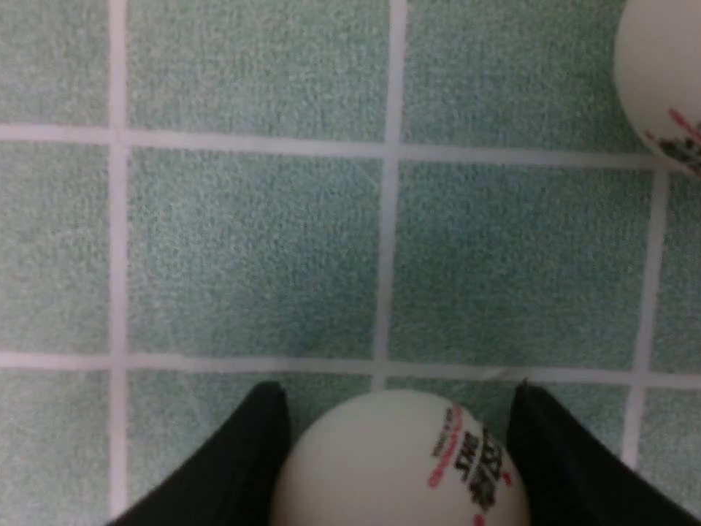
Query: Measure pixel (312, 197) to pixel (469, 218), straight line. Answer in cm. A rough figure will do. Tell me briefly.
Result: Estimated: 3 centimetres.
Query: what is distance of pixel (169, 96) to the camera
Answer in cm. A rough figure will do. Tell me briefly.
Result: 12 centimetres from the camera.
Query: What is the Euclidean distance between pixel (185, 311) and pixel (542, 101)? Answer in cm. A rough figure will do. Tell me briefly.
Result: Close to 7 centimetres.
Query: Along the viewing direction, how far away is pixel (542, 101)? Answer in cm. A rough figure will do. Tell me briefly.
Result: That's 12 centimetres.
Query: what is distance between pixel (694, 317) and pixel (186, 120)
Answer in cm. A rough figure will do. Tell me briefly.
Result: About 10 centimetres, straight-line.
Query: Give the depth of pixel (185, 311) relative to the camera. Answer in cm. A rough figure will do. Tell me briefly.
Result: About 12 centimetres.
